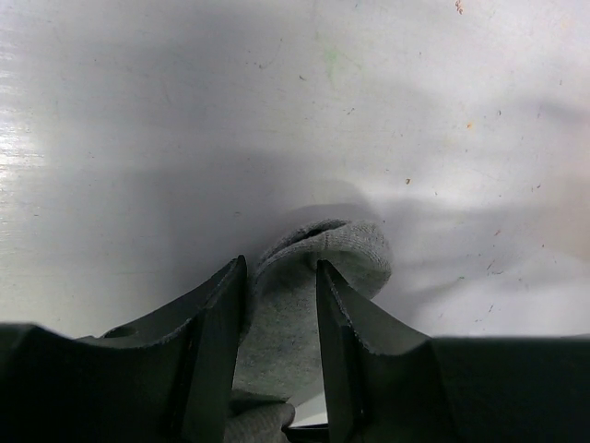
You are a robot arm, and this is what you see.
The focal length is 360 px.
The straight-line distance between the gripper tips and the sock at <288, 323> is 4.4 cm.
